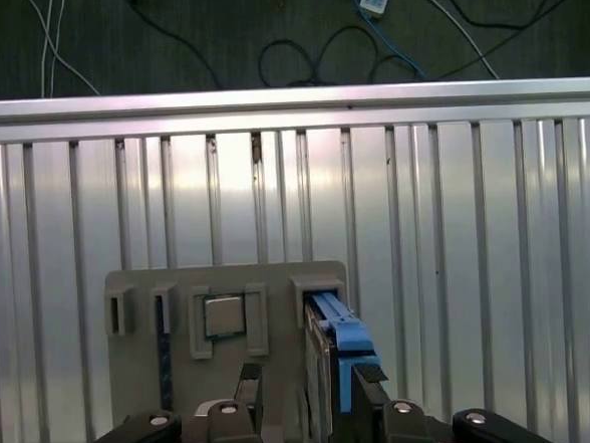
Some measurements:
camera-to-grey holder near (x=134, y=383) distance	333mm
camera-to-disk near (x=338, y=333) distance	197mm
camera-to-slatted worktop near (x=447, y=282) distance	362mm
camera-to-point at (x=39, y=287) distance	339mm
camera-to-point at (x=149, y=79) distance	1177mm
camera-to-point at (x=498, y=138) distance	367mm
